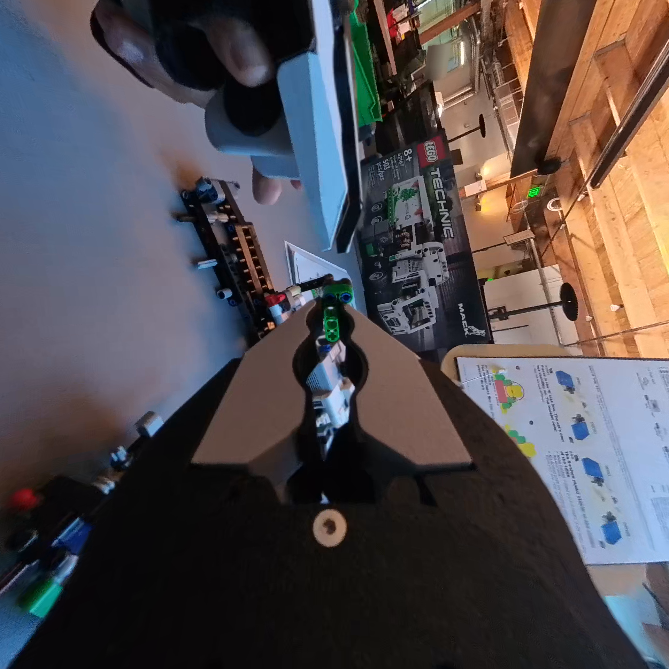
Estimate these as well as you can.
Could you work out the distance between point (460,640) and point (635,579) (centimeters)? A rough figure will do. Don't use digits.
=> fifty-seven centimetres
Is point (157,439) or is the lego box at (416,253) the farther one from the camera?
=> the lego box at (416,253)
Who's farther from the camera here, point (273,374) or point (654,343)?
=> point (654,343)
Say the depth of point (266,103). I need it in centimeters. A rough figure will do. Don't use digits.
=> eleven centimetres
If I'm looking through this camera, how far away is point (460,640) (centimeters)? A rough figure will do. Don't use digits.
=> four centimetres
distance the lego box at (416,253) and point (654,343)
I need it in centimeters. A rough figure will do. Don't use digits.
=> five hundred eighty-six centimetres
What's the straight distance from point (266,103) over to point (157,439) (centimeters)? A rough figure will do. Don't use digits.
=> twelve centimetres
